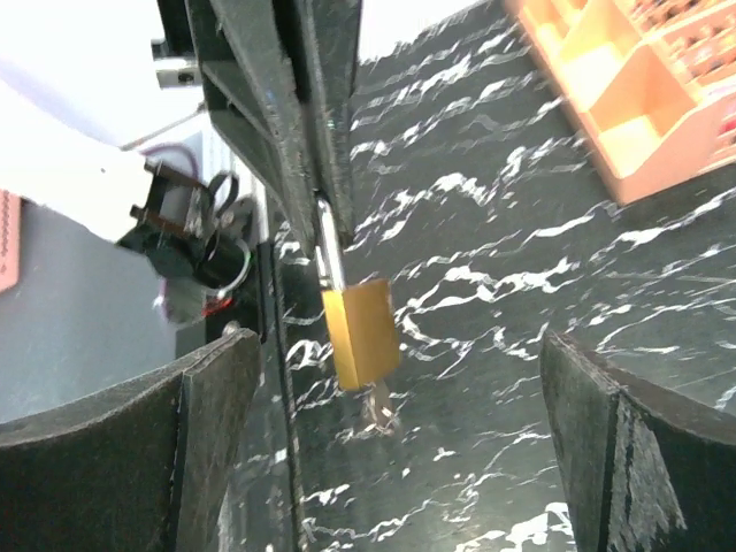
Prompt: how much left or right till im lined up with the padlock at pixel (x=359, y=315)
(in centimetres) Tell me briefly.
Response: For the padlock at pixel (x=359, y=315): 1 cm left.

